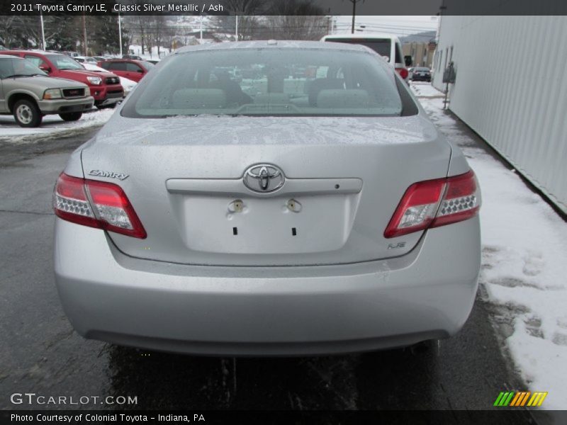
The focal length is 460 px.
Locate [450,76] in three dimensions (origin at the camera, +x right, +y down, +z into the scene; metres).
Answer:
(5.24, -4.26, 14.38)

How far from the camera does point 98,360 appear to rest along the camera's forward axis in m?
2.38

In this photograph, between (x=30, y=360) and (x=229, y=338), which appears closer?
(x=229, y=338)

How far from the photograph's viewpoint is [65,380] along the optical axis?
7.29ft

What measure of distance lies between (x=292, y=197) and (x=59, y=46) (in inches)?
2712

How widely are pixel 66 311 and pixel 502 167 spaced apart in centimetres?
668

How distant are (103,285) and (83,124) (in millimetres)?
11616

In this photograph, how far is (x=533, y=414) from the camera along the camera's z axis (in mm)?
2025

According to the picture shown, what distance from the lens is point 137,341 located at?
178cm

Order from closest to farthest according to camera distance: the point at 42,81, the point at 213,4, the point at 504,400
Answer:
the point at 504,400 < the point at 42,81 < the point at 213,4

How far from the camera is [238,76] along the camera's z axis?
2.54 metres

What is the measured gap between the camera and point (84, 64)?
18859 mm

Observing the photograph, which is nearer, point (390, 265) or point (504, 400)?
point (390, 265)

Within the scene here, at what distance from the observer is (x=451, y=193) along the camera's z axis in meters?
1.78

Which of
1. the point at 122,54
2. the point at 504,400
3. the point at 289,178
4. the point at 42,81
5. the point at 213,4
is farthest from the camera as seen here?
the point at 122,54

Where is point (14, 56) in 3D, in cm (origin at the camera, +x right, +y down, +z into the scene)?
(-701, -407, 1195)

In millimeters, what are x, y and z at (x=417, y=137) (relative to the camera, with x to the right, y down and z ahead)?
(536, -301, 1827)

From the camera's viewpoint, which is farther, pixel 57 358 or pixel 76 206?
pixel 57 358

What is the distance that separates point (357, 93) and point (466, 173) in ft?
2.57

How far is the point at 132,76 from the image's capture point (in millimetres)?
18781

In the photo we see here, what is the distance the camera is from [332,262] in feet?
5.57

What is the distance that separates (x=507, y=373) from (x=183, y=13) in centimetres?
3946

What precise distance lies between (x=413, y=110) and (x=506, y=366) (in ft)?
4.55
